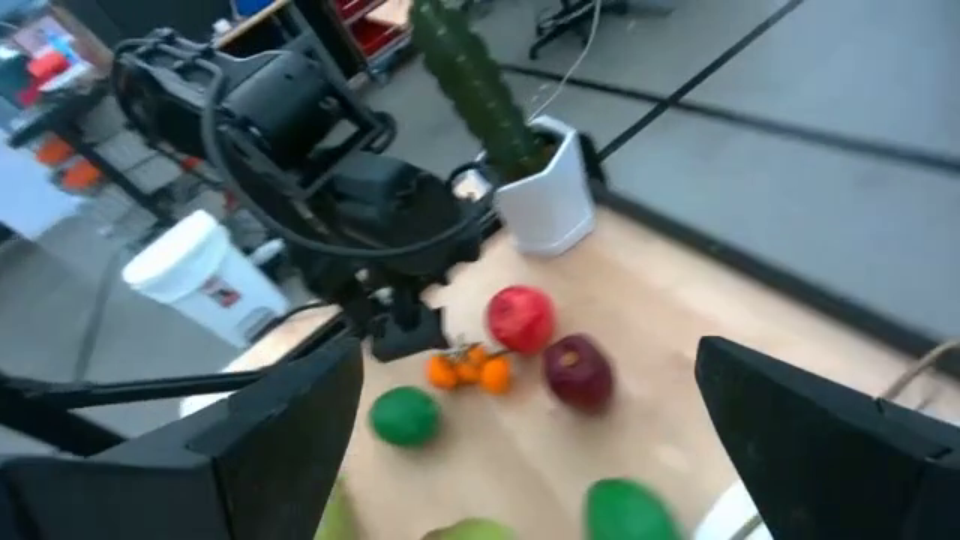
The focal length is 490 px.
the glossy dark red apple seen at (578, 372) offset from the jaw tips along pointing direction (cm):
29
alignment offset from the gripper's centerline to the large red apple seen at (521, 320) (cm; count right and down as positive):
[3, 18]
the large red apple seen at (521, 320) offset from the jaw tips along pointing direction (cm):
38
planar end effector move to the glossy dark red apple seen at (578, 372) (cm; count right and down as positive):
[8, 19]
